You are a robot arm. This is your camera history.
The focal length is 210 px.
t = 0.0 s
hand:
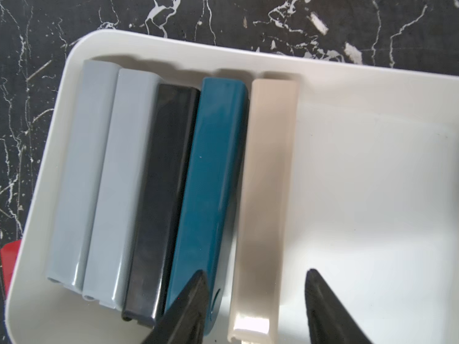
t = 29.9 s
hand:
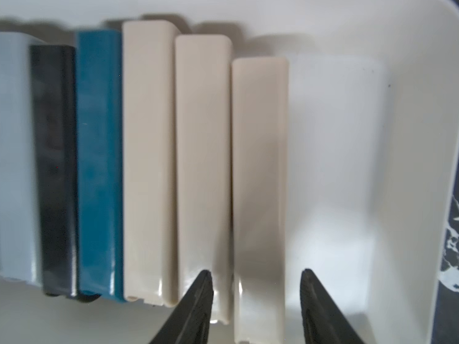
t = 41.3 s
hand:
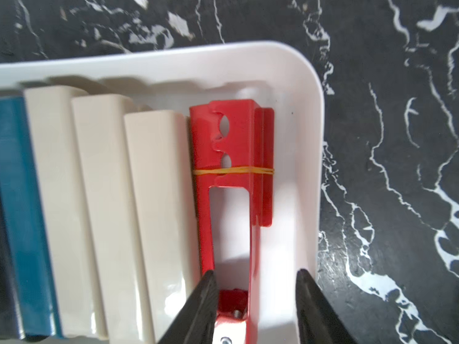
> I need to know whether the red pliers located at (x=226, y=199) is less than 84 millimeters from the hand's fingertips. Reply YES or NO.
YES
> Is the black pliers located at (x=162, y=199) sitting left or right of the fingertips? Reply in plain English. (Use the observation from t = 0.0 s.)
To line up with the black pliers located at (x=162, y=199), the gripper must shift left.
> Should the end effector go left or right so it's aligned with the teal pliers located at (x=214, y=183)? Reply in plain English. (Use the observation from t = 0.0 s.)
To line up with the teal pliers located at (x=214, y=183), the gripper must shift left.
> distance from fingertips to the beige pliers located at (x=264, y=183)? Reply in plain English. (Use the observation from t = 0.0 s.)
The gap from the gripper tips to the beige pliers located at (x=264, y=183) is around 43 millimeters.
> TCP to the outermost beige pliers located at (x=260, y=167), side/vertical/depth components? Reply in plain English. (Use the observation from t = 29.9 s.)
To bring the fingertips to the outermost beige pliers located at (x=260, y=167), the gripper must move 0 millimeters to the right, 43 millimeters up and 22 millimeters forward.
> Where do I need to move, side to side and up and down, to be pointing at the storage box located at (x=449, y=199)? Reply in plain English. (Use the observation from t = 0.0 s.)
Along its own axes, the gripper should go toward the storage box located at (x=449, y=199) by 123 millimeters to the right and 8 millimeters up.
